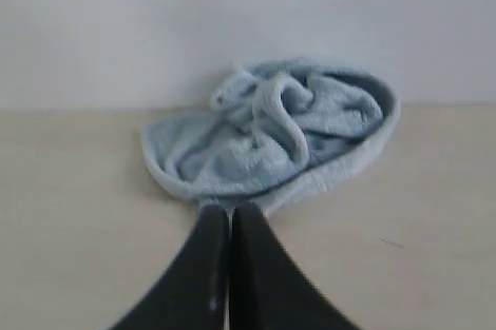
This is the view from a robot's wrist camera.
1. how wide would u say the light-blue fluffy towel is
Answer in inches. Tell me briefly.
roughly 12 inches
